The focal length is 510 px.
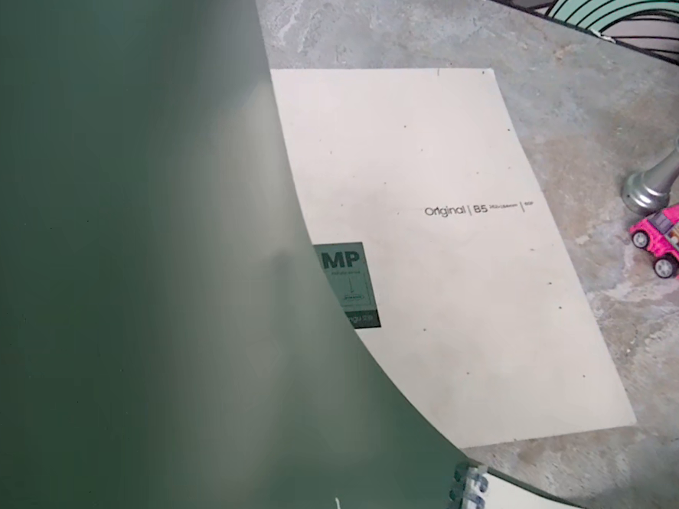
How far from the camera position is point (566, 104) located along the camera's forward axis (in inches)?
16.92

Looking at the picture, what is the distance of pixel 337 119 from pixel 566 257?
175 millimetres

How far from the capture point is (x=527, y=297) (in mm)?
318

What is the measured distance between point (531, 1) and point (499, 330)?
34.7 centimetres

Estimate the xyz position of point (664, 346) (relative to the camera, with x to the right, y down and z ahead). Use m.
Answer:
(0.196, 0.054, 0.319)

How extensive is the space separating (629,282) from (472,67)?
19.8 centimetres

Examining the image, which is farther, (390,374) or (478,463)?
(390,374)

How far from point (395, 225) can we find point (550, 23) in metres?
0.270

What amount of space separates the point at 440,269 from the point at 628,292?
124 millimetres

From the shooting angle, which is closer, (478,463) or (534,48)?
(478,463)

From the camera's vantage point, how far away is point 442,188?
0.355 metres

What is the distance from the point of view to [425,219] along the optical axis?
33.8cm

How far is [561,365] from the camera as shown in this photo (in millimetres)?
297

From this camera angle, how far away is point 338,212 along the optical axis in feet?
1.084

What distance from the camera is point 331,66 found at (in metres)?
0.412

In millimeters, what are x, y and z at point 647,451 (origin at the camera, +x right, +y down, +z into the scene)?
(167, 101, 278)

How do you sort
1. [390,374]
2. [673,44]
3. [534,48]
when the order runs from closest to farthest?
[390,374], [534,48], [673,44]

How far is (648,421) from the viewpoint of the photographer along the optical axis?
28.9cm

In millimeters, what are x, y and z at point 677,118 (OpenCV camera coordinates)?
(265, -96, 442)

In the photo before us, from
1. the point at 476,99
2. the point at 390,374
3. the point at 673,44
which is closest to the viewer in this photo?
the point at 390,374

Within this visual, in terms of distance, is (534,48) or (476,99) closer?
(476,99)

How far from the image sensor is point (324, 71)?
40.0 centimetres

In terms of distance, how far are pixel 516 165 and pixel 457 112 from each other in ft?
0.189
